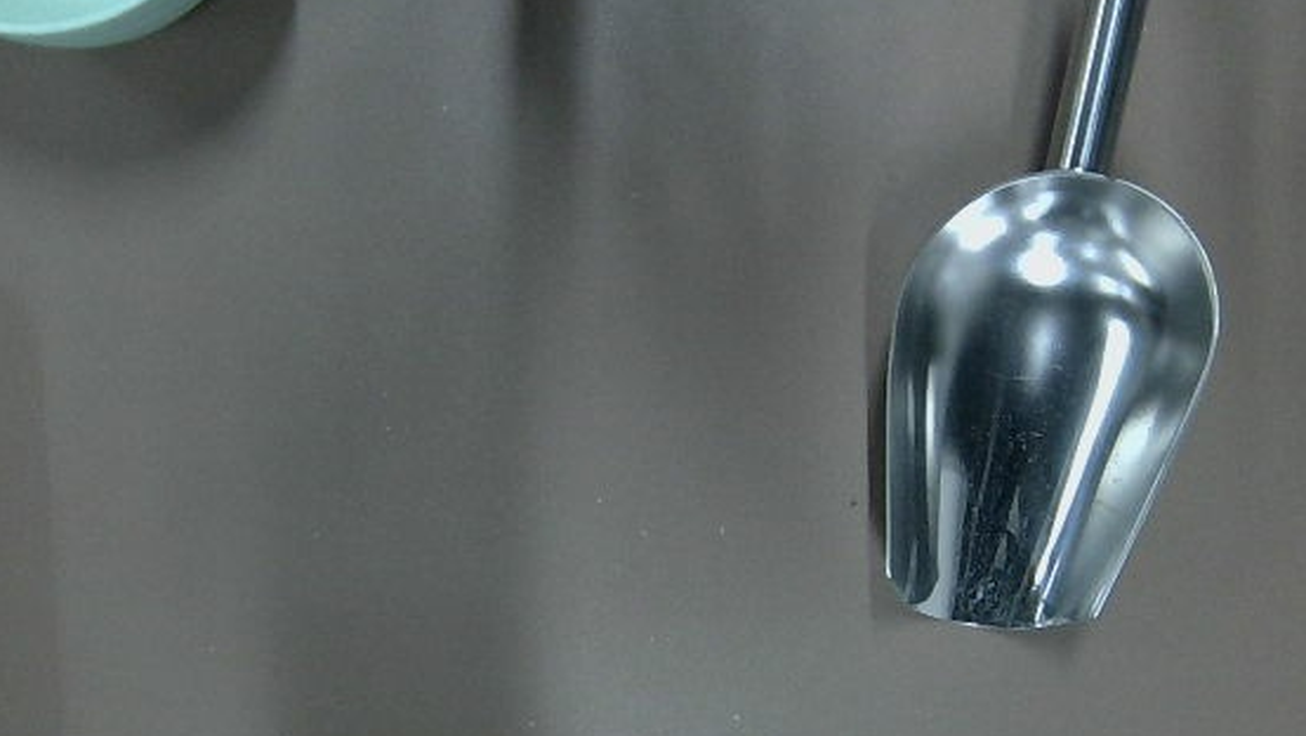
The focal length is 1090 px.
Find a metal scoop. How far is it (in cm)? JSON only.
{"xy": [1057, 310], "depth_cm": 33.3}
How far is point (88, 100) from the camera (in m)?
0.383
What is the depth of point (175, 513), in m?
0.379
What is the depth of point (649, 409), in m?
0.374
